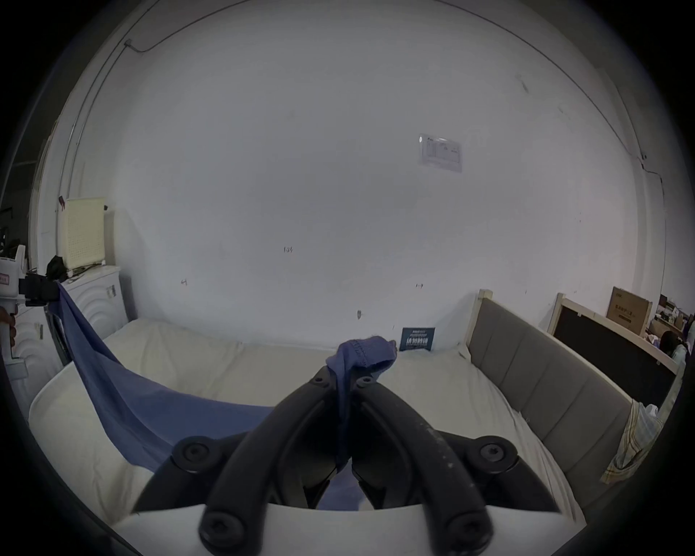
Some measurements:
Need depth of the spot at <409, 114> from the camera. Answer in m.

Approx. 0.730 m.

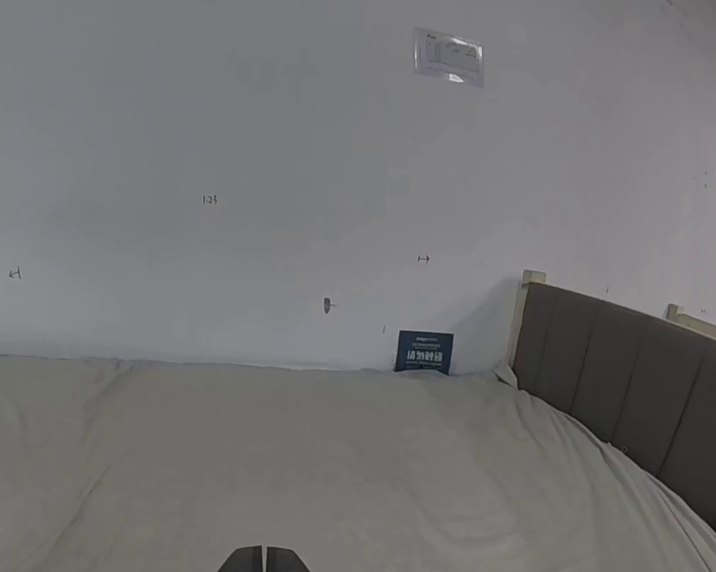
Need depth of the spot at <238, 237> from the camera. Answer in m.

Approx. 1.073 m.

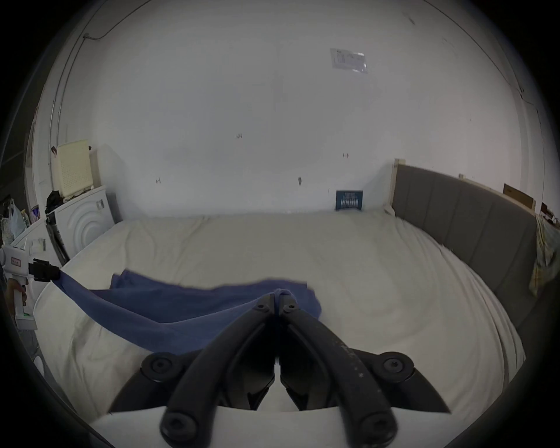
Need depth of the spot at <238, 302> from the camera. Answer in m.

Approx. 0.355 m.

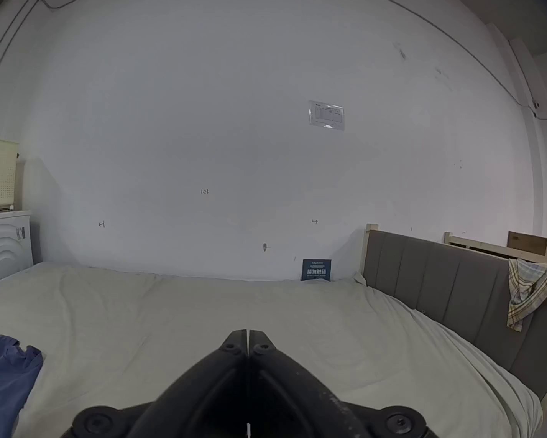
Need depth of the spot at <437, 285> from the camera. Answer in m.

Approx. 0.619 m.

